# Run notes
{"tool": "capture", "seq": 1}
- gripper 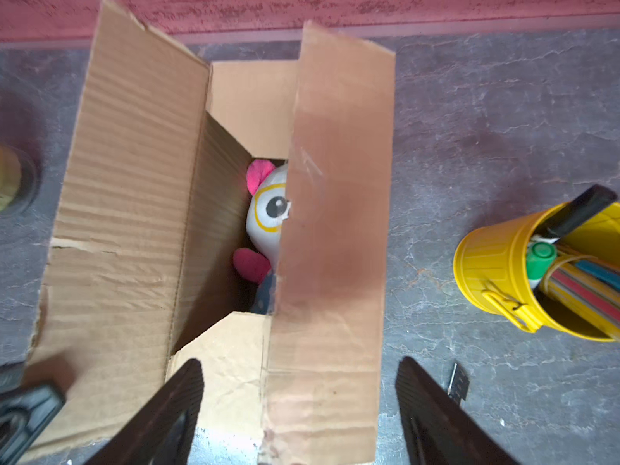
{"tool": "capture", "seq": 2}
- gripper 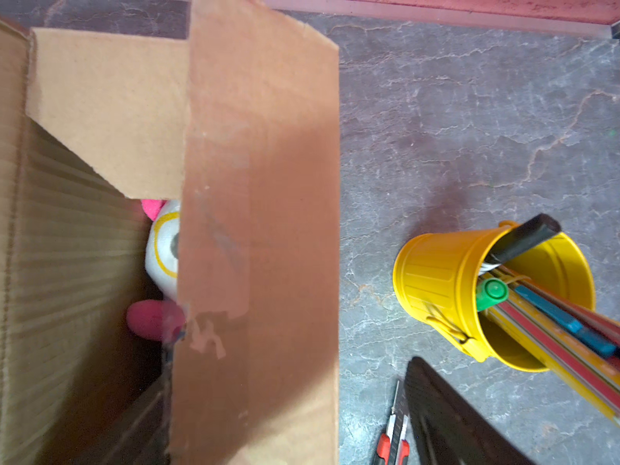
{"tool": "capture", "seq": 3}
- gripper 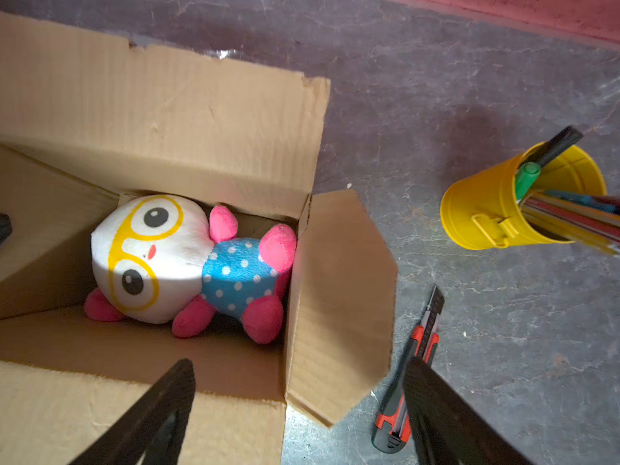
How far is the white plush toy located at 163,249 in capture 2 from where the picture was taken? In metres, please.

0.181 meters.

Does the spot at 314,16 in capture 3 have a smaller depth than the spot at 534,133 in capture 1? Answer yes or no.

No.

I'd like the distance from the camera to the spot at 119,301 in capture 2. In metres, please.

0.168 meters.

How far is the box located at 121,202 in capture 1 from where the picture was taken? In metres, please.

0.144 meters.

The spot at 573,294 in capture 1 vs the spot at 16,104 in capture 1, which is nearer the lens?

The spot at 573,294 in capture 1.

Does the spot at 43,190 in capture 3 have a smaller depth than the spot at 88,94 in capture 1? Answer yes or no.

No.

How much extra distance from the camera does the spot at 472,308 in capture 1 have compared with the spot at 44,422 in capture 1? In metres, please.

0.192 meters.

